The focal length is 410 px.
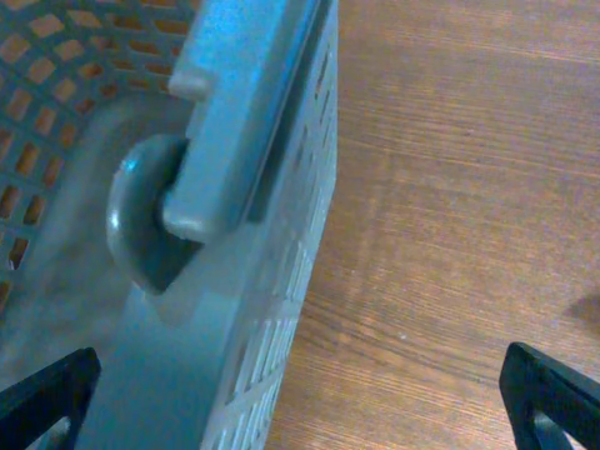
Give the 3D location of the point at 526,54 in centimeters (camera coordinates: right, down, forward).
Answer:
(19.3, -14.5, 34.0)

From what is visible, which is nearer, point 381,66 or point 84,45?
point 84,45

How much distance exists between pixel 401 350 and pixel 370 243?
85 millimetres

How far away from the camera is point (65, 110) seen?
1.119ft

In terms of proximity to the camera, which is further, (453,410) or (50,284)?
(50,284)

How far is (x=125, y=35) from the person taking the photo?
0.298m

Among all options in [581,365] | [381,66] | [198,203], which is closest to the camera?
[198,203]

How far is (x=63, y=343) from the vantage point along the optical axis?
1.060 ft

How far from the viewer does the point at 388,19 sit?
37.7cm

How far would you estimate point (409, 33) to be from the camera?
0.368 m

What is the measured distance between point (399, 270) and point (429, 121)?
13.0 centimetres

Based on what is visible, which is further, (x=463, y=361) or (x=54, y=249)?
(x=54, y=249)

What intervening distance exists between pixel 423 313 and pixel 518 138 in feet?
0.529

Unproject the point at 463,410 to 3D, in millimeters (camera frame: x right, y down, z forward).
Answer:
(115, 131, 283)

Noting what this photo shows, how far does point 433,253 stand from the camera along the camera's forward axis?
0.315m

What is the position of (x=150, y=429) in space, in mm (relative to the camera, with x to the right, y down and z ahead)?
(-28, 38, 76)

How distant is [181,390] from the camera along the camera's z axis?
0.077 m

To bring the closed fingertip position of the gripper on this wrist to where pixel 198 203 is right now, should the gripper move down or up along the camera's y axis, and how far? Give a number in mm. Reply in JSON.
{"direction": "up", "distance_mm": 38}

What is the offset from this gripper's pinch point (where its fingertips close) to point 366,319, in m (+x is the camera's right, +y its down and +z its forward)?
(0.051, 0.039, 0.218)

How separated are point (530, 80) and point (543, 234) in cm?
13.2

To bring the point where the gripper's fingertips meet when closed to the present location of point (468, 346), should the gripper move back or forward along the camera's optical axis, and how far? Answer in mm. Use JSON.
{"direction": "forward", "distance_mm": 198}

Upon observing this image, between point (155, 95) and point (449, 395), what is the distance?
0.348 m

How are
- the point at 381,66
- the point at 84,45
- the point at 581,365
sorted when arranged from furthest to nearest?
1. the point at 381,66
2. the point at 84,45
3. the point at 581,365

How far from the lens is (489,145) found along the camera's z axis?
0.327 meters

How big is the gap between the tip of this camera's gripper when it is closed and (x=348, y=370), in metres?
0.227

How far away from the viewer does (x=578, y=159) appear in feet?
1.016

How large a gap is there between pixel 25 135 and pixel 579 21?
1.501ft
